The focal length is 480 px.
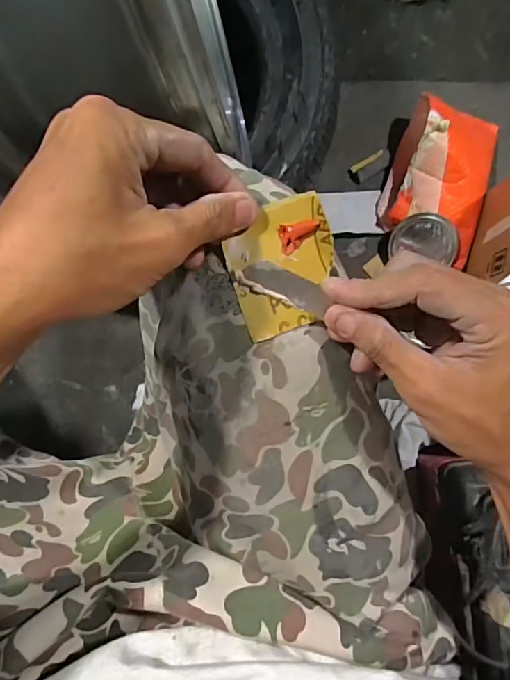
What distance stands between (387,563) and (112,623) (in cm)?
20.2

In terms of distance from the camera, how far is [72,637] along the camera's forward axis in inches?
13.38

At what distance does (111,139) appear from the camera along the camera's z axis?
185 mm

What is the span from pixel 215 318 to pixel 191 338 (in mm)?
22

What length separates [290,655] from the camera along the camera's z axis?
31.1 cm

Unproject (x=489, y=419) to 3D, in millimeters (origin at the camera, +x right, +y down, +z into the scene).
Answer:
(118, 40, 240)

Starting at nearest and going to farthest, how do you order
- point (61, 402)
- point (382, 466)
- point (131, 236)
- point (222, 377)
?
1. point (131, 236)
2. point (222, 377)
3. point (382, 466)
4. point (61, 402)

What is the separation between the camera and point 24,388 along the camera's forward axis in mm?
675

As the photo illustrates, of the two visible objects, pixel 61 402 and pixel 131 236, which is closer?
pixel 131 236

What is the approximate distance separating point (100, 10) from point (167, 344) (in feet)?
0.674

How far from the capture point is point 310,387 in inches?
10.85

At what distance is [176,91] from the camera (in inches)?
12.96

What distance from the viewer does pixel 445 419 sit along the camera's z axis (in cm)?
24.9

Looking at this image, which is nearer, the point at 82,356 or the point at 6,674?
the point at 6,674

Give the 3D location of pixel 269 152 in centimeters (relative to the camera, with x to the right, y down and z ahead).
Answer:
(1.8, -22.4, 56.9)

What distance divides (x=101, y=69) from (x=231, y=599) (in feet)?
1.181

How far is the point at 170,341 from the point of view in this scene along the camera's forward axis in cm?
29.2

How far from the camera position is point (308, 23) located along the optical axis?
57.8cm

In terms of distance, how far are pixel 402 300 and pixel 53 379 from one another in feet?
1.911

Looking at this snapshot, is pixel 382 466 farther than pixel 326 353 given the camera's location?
Yes

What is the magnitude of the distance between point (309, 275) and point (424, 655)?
0.276m

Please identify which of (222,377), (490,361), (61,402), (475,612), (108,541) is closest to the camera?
(490,361)

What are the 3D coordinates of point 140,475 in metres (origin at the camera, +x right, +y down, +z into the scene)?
(-0.110, 0.130, 0.458)
